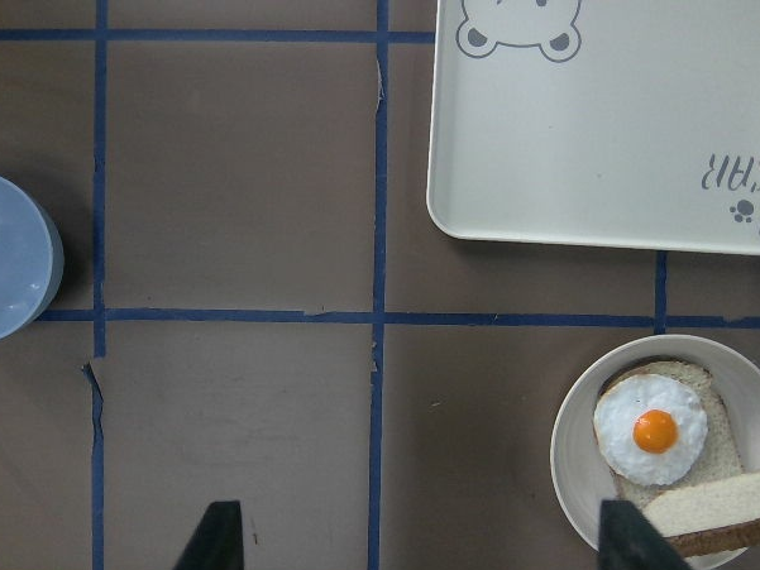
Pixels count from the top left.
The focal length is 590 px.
Input: In photo terms, if a rope tied to the fried egg seen at (649,417) is pulled leftwards, does the fried egg seen at (649,417) move toward the centre or away from the centre?
Output: toward the centre
Input: If the gripper sweeps from the far left of the camera view to the far right, does it pass the fried egg seen at (649,417) after or before passing its current position?
Output: after
